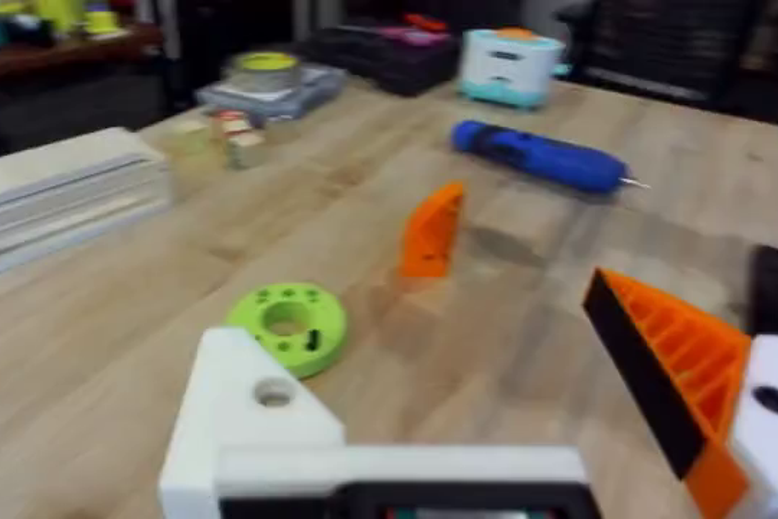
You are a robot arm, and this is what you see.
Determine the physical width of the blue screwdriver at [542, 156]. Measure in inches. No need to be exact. 2
